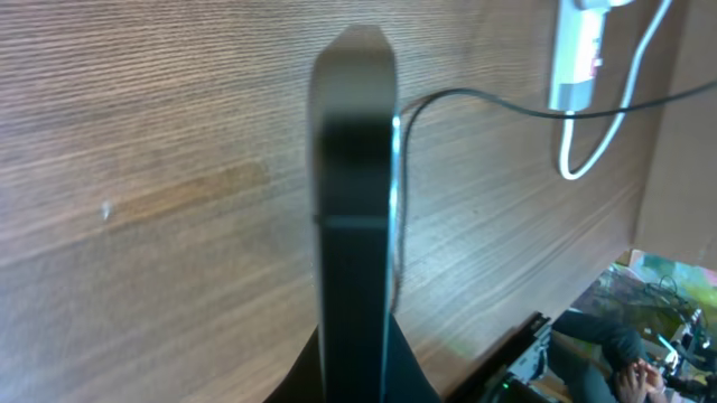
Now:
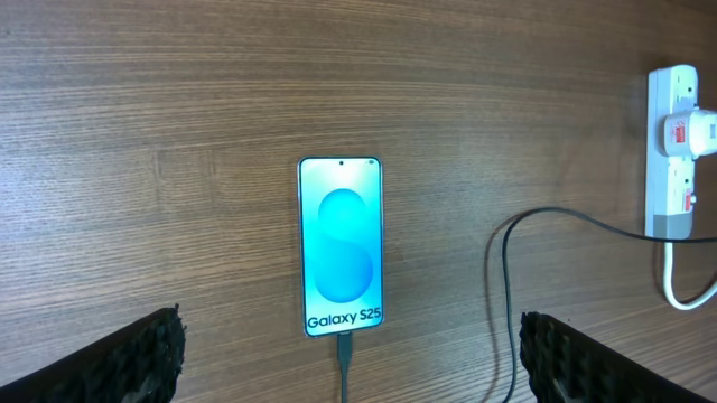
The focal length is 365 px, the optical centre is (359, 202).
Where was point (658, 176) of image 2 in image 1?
[569, 36]
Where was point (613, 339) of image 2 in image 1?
[513, 221]
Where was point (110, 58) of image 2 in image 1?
out of view
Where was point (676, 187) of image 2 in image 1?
[583, 49]
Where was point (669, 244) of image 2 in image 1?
[568, 120]
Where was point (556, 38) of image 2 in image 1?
out of view
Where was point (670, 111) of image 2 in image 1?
out of view
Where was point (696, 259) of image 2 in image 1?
[589, 125]
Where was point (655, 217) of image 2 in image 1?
[561, 87]
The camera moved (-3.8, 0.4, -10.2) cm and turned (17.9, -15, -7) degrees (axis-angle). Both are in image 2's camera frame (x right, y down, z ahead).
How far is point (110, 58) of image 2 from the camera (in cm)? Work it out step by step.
Match in image 1: out of view, so can't triangulate
Depth by eye ≈ 24.2 cm
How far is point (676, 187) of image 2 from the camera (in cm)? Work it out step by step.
Match in image 1: (583, 49)
Lens distortion: small
Corrected for the turn = (583, 49) rotated by (-17.9, 15, 7) degrees = (732, 190)
Shift in x = 732 - 676 = 56 px
Pixels from centre = 732 - 359 = 373 px
Depth = (focal length * move right - pixels from centre * move ahead) / shift = (365 * (-3.8) - 373 * (-10.2)) / 56 = (-1387 - (-3804.6)) / 56 = 2417.6 / 56 = 43.2 cm
